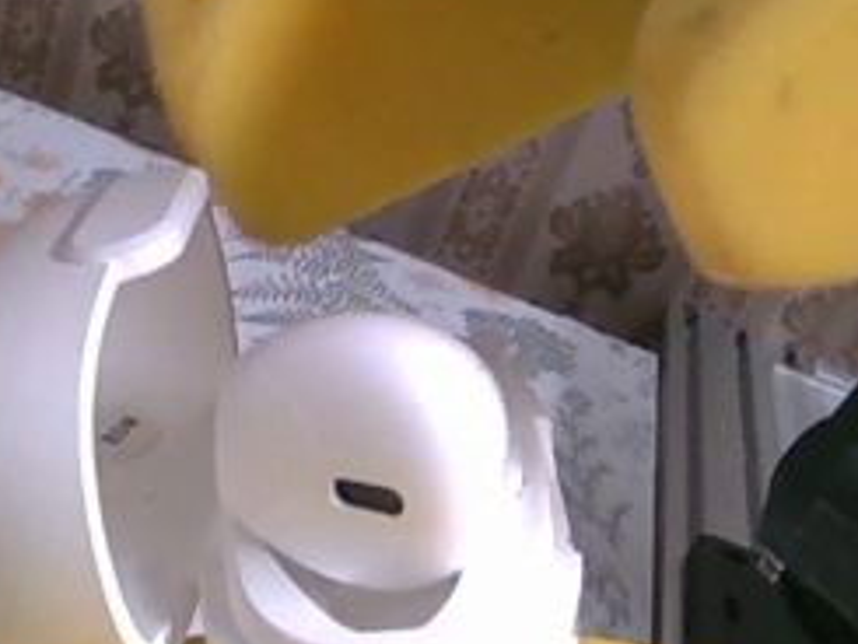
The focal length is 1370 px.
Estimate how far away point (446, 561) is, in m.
0.070
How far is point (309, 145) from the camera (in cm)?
10.1
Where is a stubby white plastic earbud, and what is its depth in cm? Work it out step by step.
Pixel: (358, 425)
Endpoints: (215, 451), (509, 451)
Size in pixels = 509 - 215 = 294 px
Actual size ≈ 1.6 cm
Depth = focal length * actual size / size in pixels = 1370 * 1.6 / 294 = 7.5 cm
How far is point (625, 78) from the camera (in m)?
0.130
